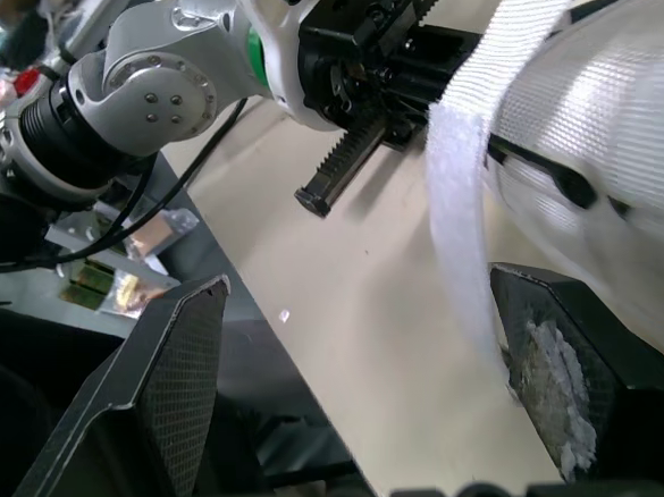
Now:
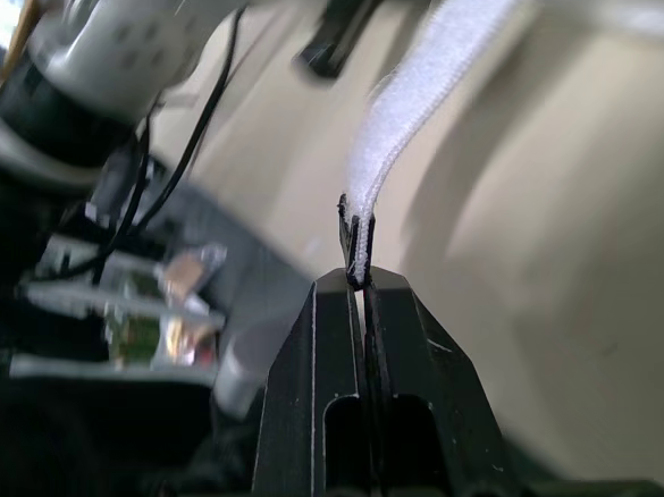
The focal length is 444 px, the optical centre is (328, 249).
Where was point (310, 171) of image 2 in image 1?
[281, 249]
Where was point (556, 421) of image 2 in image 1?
out of view
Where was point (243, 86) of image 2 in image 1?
[247, 137]
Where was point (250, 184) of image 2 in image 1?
[231, 234]
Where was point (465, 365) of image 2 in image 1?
on the gripper
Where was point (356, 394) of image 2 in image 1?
on the gripper
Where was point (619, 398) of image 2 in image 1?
out of view
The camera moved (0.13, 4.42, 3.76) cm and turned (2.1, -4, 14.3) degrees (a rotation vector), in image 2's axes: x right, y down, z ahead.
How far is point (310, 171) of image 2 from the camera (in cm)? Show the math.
In image 1: (281, 249)
Lens distortion: small
With the camera's turn undone = (281, 249) rotated by (-2.1, 4, -14.3) degrees = (315, 273)
Disparity in y = 273 - 171 = 102 px
Pixels from centre = 273 - 249 = 24 px
Depth = (focal length * move down - pixels from centre * move ahead) / disparity = (444 * 4.42 - 24 * 3.76) / 102 = (1962.48 - 90.24) / 102 = 1872.24 / 102 = 18.4 cm
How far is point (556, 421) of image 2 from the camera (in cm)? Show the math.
In image 1: out of view, so can't triangulate
Depth by eye ≈ 9.5 cm
